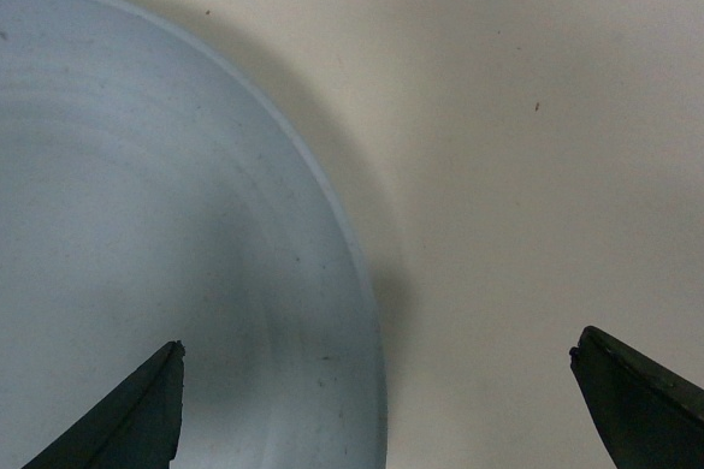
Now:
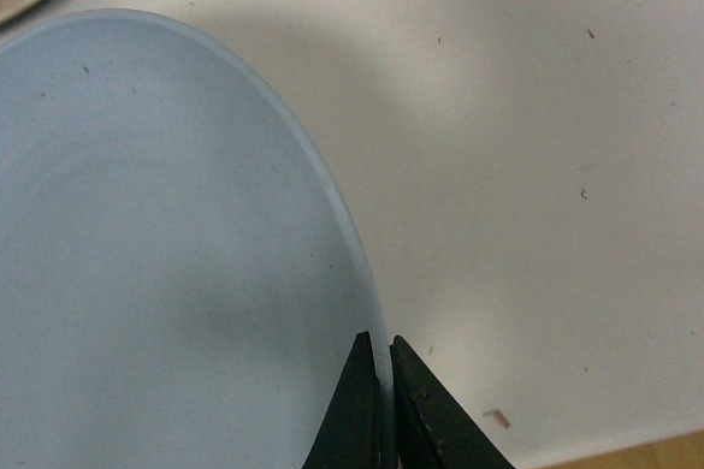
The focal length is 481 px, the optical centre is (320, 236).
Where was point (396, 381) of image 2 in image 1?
on the gripper
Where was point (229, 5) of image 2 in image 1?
[233, 16]
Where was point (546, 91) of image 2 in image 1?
[632, 178]
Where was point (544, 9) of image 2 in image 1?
[631, 74]
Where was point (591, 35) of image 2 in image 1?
[685, 114]
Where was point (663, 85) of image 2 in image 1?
out of view
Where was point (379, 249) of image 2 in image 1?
[418, 365]
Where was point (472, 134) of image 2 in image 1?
[540, 222]
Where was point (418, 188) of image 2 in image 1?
[471, 286]
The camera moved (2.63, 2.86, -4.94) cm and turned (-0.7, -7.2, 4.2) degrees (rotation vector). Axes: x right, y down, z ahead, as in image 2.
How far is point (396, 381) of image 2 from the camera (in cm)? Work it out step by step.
Match in image 1: it moves with the camera, so can't triangulate
Depth by eye: about 8.7 cm
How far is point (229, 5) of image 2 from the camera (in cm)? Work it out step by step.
Match in image 1: (233, 16)
Lens distortion: small
Corrected for the turn = (233, 16) rotated by (0.7, 7.2, -4.2) degrees = (278, 17)
Parallax in x = 278 - 229 = 49 px
Pixels from centre = 278 - 320 = -42 px
Depth = (focal length * move right - pixels from centre * move ahead) / parallax = (481 * 2.63 - (-42) * (-4.94)) / 49 = (1265.03 - 207.48) / 49 = 1057.55 / 49 = 21.6 cm
